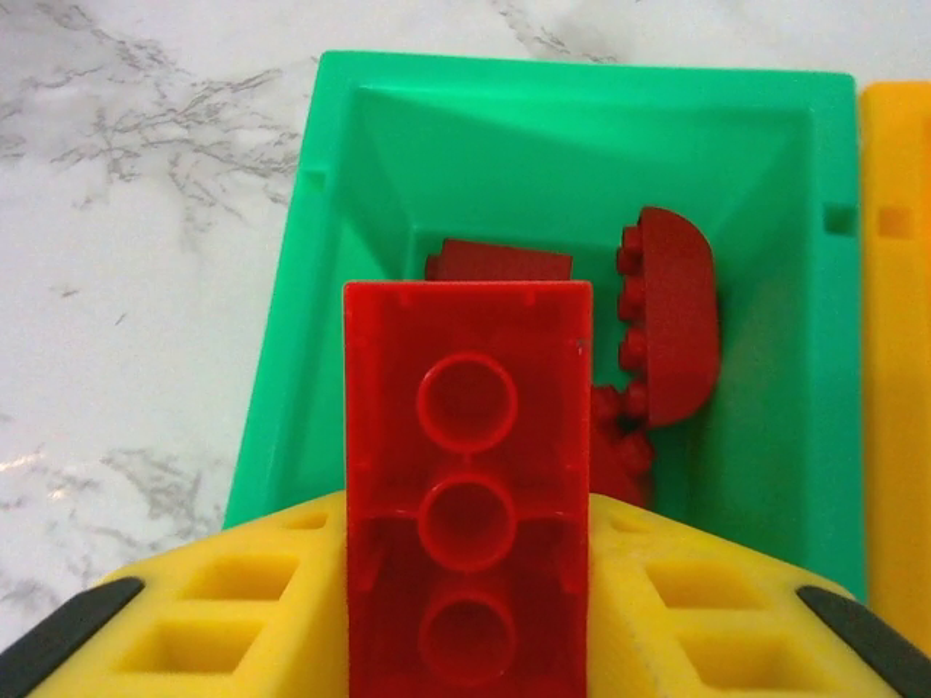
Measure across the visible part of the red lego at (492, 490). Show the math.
True size ~ 3.1 cm
Edge pixels: (348, 490), (588, 490)
Apparent size = 588 - 348 = 240 px
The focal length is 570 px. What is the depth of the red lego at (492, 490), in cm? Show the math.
Depth = focal length * true size / apparent size = 570 * 3.1 / 240 = 7.4 cm
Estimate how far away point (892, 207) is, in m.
0.113
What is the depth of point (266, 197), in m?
0.216
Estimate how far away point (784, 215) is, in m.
0.126
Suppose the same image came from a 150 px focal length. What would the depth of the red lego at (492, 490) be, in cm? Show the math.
Depth = focal length * true size / apparent size = 150 * 3.1 / 240 = 1.9 cm
